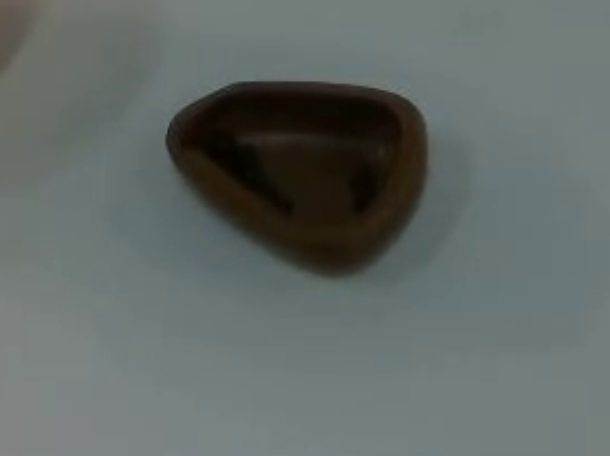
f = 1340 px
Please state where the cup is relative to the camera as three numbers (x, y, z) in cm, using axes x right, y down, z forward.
-1.2, -4.0, 49.0
